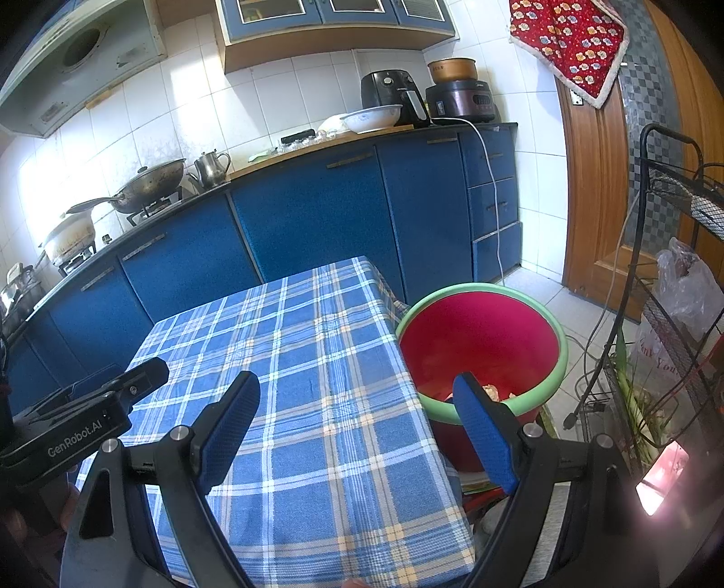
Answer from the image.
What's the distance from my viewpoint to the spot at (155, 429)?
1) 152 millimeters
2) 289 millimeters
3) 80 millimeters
2) 289 millimeters
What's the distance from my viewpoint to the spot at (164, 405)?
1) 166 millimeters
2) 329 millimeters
2) 329 millimeters
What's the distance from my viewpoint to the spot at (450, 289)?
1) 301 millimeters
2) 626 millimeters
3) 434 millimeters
3) 434 millimeters
